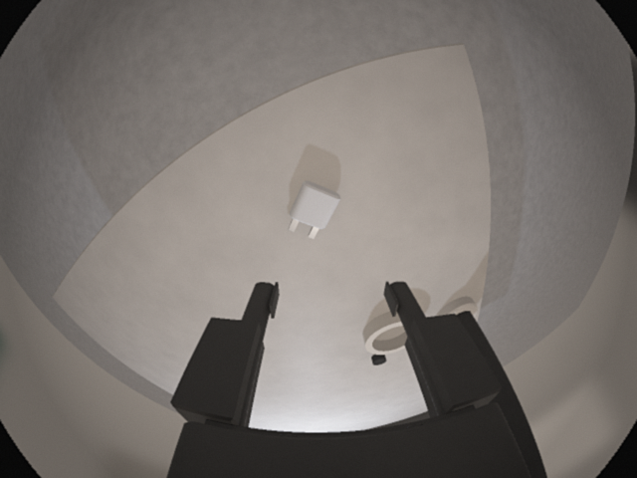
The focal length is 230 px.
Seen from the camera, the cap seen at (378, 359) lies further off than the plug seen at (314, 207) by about 177 mm.
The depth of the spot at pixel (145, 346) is 369 mm.
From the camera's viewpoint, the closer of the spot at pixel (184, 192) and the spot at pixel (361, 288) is the spot at pixel (184, 192).
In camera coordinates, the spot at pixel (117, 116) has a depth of 635 mm.
